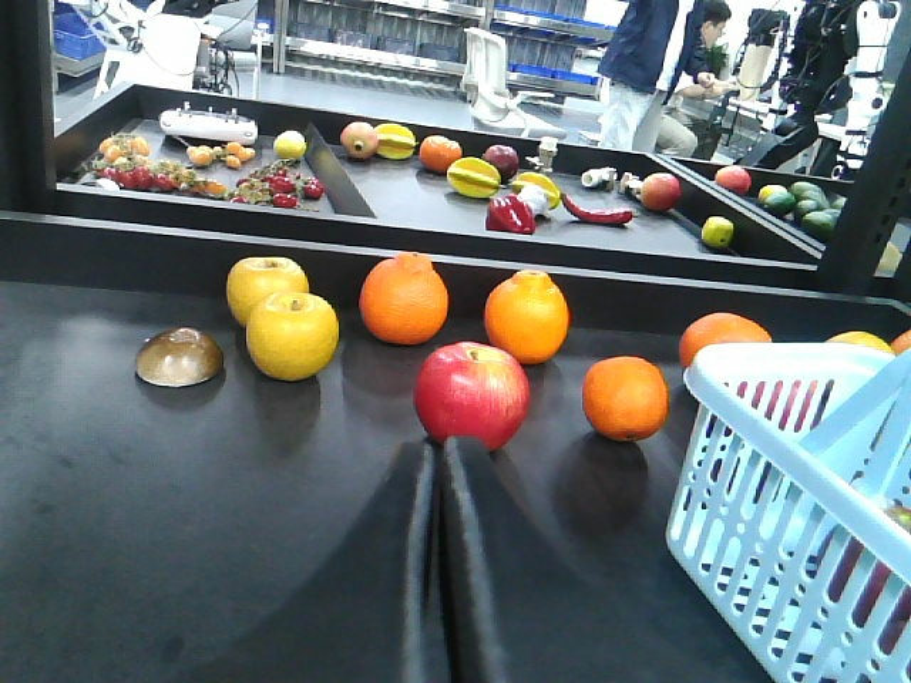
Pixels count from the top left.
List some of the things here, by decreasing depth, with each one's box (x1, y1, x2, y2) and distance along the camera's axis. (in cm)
1. red apple: [715, 165, 752, 195]; 163.4 cm
2. green avocado: [762, 191, 797, 218]; 156.5 cm
3. red apple: [481, 145, 520, 182]; 146.7 cm
4. orange fruit: [418, 135, 463, 174]; 145.0 cm
5. red apple: [641, 172, 682, 212]; 144.2 cm
6. red apple: [340, 121, 379, 159]; 143.2 cm
7. yellow apple: [273, 131, 307, 159]; 133.7 cm
8. red chili pepper: [561, 194, 635, 225]; 131.7 cm
9. red chili pepper: [485, 194, 537, 235]; 110.1 cm
10. orange fruit: [679, 312, 772, 369]; 74.5 cm
11. orange fruit: [484, 270, 571, 364]; 72.9 cm
12. orange fruit: [359, 252, 448, 346]; 71.7 cm
13. yellow apple: [226, 256, 309, 326]; 69.3 cm
14. yellow apple: [246, 292, 339, 381]; 61.9 cm
15. orange fruit: [582, 356, 669, 441]; 61.5 cm
16. red apple: [414, 342, 530, 450]; 55.6 cm
17. white plastic basket: [666, 343, 911, 683]; 38.2 cm

